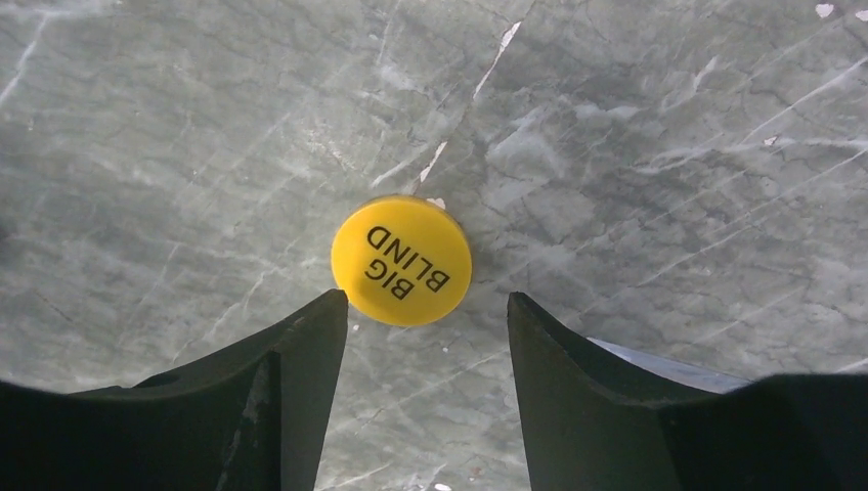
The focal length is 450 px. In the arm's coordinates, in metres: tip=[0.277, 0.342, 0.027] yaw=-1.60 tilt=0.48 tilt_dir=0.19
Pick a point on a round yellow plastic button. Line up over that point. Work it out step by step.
Round yellow plastic button: at (402, 266)
Going straight down, the gripper lands at: (429, 283)
Offset right in the picture ~ -0.009 m
Offset up in the picture ~ 0.007 m
Picture right, in the arm's axes = (cos(yaw), sin(yaw)) = (cos(-1.60), sin(-1.60)) = (-0.029, -1.000)
Picture up, in the arm's axes = (-sin(yaw), cos(yaw)) = (1.000, -0.029)
Move = offset right * picture right + offset up * picture up = -0.009 * (-0.029, -1.000) + 0.007 * (1.000, -0.029) = (0.007, 0.009) m
Target = tip + move = (0.277, 0.342) + (0.007, 0.009) = (0.284, 0.351) m
Distance to move = sqrt(0.007**2 + 0.009**2) = 0.011 m
Lined up before the move (within 0.02 m)? 0.011 < 0.02, so yes
